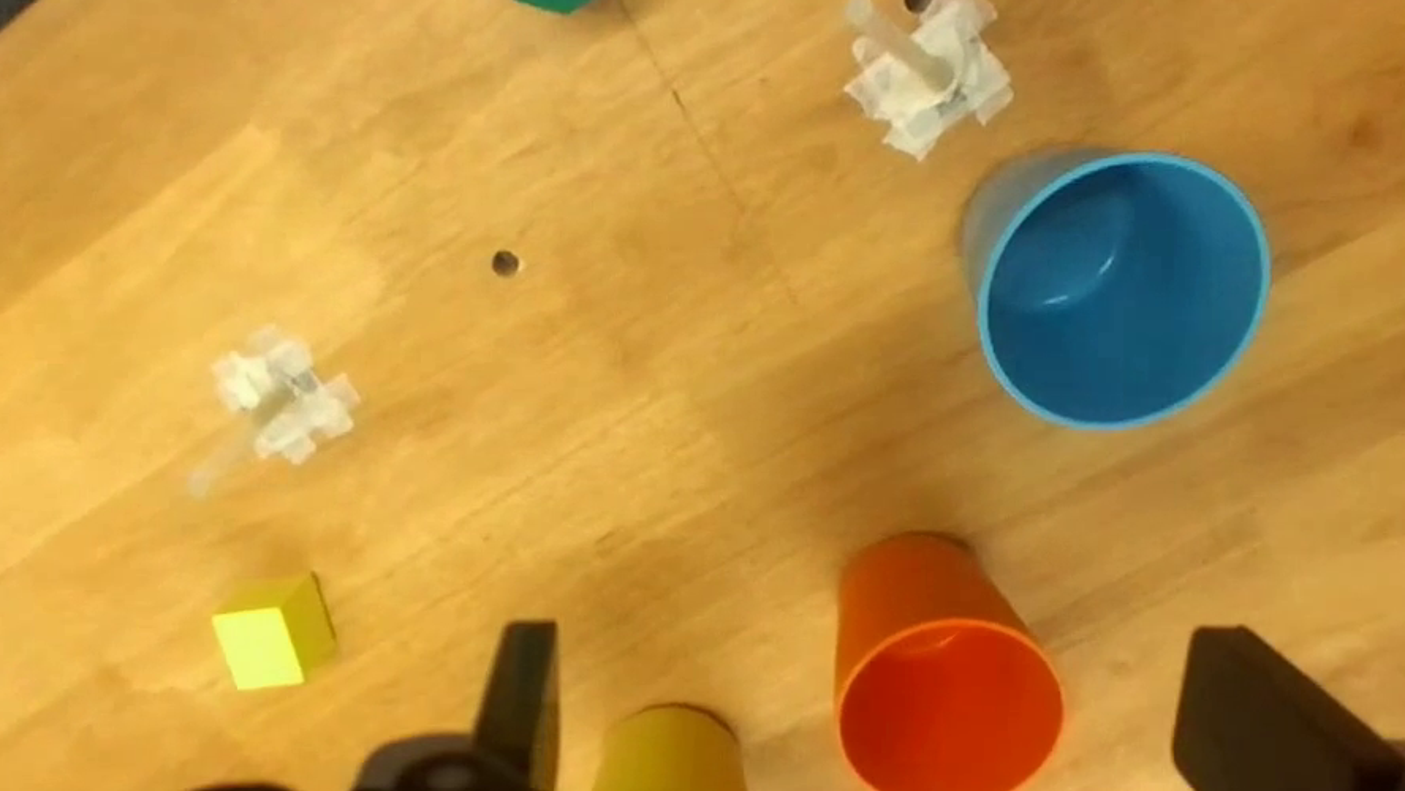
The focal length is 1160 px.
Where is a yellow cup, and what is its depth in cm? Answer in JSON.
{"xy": [674, 780], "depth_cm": 42.9}
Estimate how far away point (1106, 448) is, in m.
0.427
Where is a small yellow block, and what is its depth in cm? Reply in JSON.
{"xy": [272, 627], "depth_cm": 44.5}
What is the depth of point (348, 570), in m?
0.465
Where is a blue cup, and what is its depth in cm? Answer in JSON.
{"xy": [1109, 239], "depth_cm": 39.0}
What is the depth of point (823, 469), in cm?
43.6
